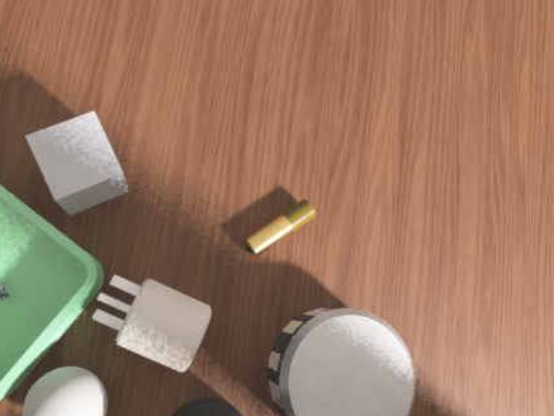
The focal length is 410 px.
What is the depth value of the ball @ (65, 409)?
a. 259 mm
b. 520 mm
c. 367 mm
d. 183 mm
d
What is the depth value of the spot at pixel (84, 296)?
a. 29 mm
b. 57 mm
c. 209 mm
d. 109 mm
c
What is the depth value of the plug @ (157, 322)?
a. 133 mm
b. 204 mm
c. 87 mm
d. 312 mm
b
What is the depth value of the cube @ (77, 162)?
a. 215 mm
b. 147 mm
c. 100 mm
a
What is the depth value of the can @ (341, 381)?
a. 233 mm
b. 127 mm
a
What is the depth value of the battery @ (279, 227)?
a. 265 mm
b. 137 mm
a
